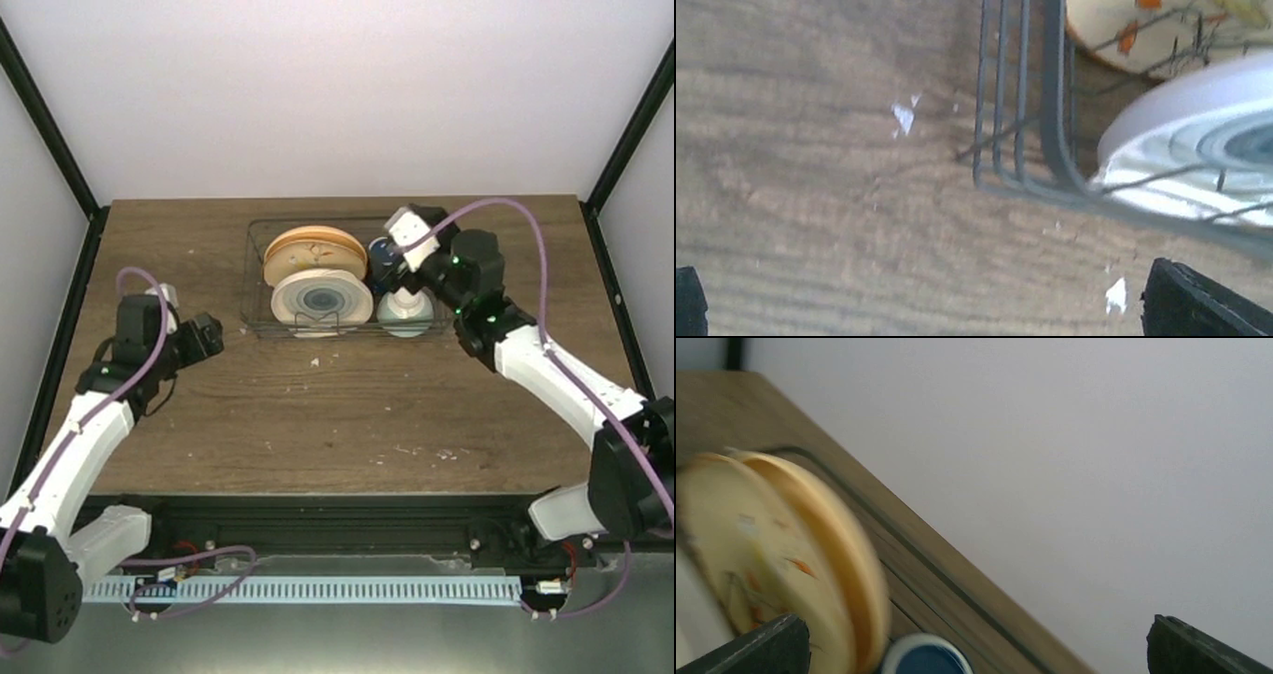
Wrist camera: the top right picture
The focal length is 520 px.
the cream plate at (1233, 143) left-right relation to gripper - Right.
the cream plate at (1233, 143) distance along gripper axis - 12.9 centimeters.
